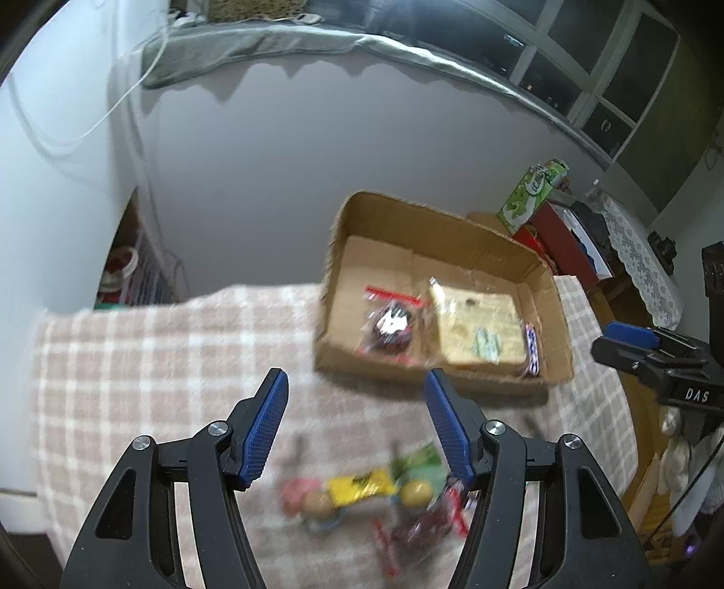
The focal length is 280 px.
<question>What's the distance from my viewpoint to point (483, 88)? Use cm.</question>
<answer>Depth: 45.3cm.</answer>
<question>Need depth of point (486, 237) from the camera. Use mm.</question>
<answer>Approximately 290mm.</answer>
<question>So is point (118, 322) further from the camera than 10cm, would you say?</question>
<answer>Yes</answer>
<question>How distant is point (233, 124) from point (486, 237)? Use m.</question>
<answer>roughly 0.501m</answer>
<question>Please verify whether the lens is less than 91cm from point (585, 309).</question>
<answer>Yes</answer>
